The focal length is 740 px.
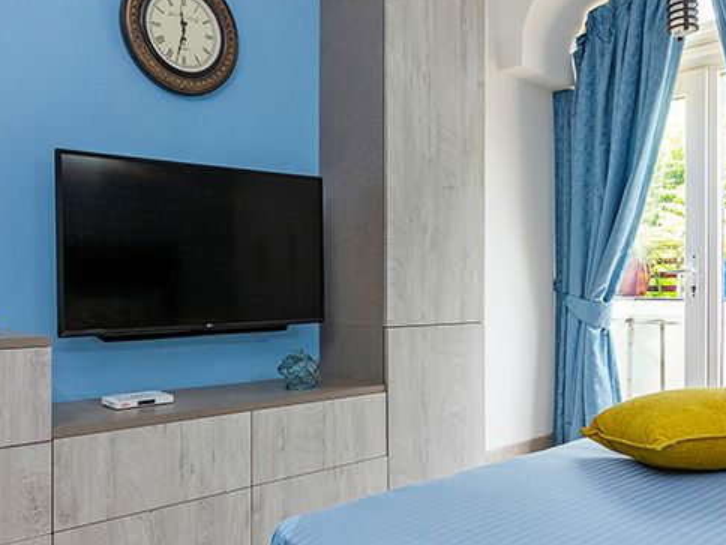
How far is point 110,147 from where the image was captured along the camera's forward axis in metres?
2.72

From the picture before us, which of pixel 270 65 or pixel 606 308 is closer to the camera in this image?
pixel 270 65

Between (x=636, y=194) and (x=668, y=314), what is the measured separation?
2.30 feet

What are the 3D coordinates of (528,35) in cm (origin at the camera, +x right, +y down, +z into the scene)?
(89, -128, 401)

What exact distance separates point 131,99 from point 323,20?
1074mm

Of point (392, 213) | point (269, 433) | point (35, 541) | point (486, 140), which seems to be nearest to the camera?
point (35, 541)

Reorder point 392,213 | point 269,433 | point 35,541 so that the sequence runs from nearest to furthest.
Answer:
1. point 35,541
2. point 269,433
3. point 392,213

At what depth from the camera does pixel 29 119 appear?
8.27 feet

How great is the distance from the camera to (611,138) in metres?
4.04

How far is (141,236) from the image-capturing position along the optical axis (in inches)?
101

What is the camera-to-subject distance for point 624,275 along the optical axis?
4.28m

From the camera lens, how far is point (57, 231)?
2331mm

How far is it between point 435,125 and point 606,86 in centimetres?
132

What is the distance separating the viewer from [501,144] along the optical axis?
407 centimetres

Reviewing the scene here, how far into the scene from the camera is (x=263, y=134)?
10.5 feet

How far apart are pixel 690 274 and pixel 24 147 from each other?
326cm

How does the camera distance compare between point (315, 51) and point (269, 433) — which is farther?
point (315, 51)

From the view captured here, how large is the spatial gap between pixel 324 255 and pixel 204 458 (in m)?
1.19

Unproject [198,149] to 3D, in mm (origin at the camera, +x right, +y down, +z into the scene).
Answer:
(-668, -499, 2989)

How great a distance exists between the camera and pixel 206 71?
2.98 meters

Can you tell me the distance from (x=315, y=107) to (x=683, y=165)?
204 centimetres

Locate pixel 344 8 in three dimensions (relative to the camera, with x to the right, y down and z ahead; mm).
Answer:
(-86, -1184, 3319)
